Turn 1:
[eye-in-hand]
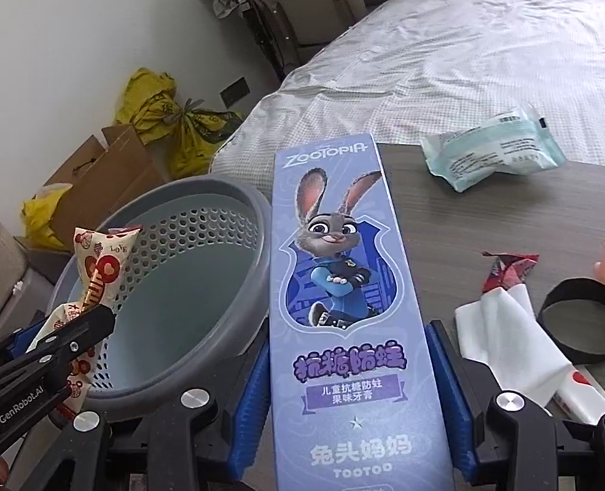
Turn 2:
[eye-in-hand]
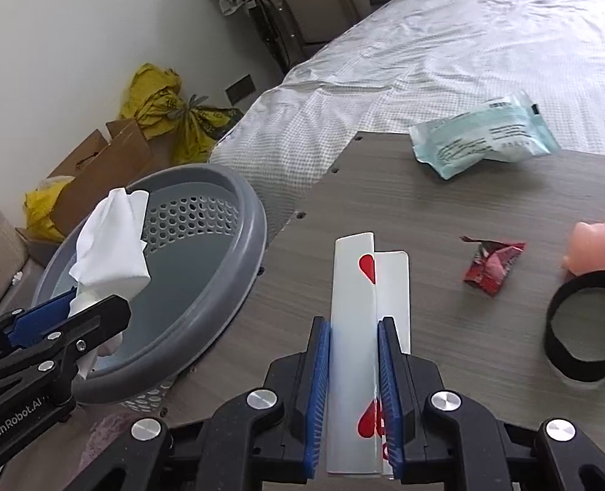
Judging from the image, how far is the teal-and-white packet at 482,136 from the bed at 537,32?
63.1 centimetres.
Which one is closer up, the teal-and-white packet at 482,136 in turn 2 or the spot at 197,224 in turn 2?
The teal-and-white packet at 482,136 in turn 2.
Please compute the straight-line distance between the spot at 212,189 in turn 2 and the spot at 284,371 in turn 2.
31.9 centimetres.
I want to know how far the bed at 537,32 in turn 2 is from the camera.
59.6 centimetres.
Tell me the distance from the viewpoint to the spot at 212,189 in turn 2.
38.5 centimetres.
